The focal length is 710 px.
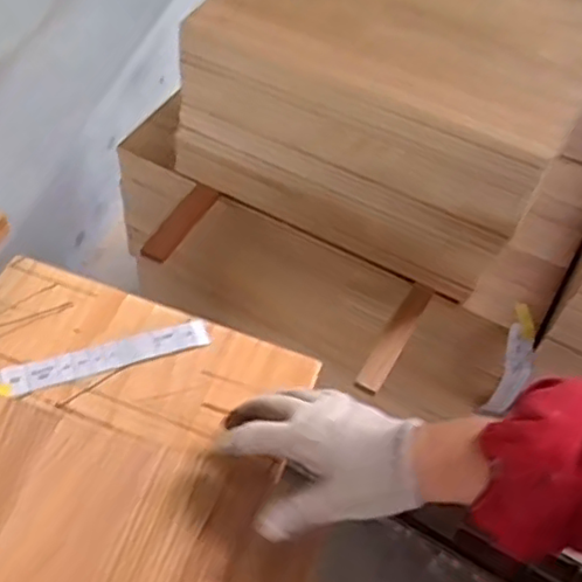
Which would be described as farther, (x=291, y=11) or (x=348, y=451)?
(x=291, y=11)

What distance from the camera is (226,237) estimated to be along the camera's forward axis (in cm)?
102.4

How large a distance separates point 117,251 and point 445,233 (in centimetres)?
93.6

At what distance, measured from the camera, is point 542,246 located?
983 millimetres

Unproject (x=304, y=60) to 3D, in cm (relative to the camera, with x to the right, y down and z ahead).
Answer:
(1.1, -24.9, 79.8)

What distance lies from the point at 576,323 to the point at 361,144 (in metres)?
0.307

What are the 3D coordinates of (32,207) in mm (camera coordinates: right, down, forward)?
(-561, -178, 1493)

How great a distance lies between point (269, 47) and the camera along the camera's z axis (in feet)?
2.648

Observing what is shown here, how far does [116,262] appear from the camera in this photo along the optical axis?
5.230 ft

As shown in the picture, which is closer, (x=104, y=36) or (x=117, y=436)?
(x=117, y=436)

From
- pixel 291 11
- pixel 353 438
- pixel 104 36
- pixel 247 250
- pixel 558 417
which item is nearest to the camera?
pixel 558 417

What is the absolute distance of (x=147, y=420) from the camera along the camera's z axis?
584mm

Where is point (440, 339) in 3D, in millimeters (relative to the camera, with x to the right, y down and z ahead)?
(191, 66, 962)

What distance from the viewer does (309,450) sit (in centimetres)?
48.0

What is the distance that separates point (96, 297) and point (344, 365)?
0.499 metres

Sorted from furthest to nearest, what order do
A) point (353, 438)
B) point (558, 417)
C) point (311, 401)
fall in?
1. point (311, 401)
2. point (353, 438)
3. point (558, 417)

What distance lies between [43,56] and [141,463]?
1193 mm

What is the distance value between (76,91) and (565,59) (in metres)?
1.056

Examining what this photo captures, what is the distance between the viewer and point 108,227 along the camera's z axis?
60.82 inches

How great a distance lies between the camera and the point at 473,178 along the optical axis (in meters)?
0.769

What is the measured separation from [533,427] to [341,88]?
47.7 centimetres

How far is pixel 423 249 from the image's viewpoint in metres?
0.864

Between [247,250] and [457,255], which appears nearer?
[457,255]
